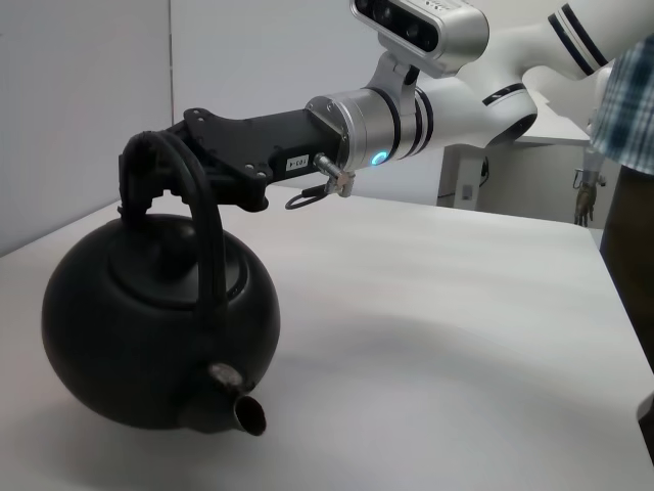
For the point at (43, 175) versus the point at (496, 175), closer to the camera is the point at (43, 175).
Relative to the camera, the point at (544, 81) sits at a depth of 244.0 cm.
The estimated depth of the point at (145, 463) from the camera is 36.4 cm.
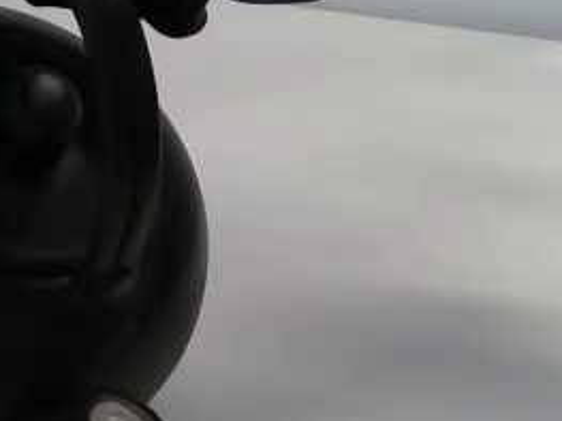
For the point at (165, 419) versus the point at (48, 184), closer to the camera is the point at (48, 184).
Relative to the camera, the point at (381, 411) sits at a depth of 45.8 cm.
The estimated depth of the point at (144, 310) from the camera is 32.6 cm.
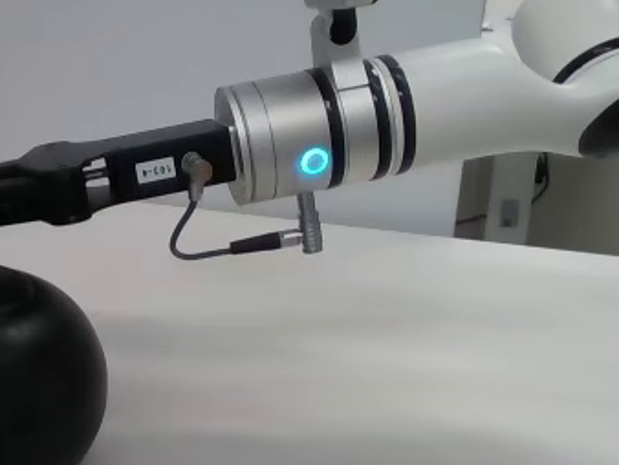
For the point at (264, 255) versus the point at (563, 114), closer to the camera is the point at (563, 114).
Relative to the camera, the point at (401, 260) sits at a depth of 83.2 cm.
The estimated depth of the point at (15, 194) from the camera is 46.7 cm.
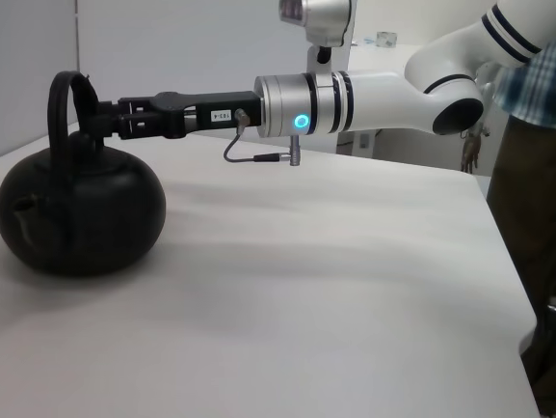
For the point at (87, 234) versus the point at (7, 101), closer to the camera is the point at (87, 234).
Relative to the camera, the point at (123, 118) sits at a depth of 48.0 cm.
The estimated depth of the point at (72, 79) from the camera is 45.7 cm.
